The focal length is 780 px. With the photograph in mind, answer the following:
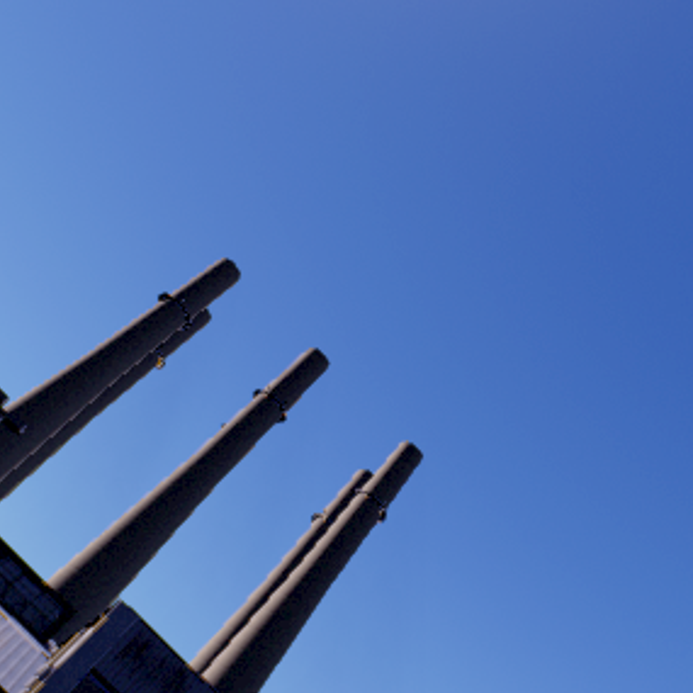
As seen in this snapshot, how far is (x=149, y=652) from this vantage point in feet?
111

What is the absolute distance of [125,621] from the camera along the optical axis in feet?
111

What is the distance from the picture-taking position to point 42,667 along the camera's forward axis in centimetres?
3822

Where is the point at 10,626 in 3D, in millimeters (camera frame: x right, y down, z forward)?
(-14537, 12302, 38708)

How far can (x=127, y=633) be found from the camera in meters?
33.9

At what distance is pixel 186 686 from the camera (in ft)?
112

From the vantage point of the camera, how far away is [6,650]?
35961 mm

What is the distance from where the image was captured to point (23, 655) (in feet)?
121

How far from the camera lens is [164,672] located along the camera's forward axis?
33.9 meters

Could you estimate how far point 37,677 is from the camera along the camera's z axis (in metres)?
36.4
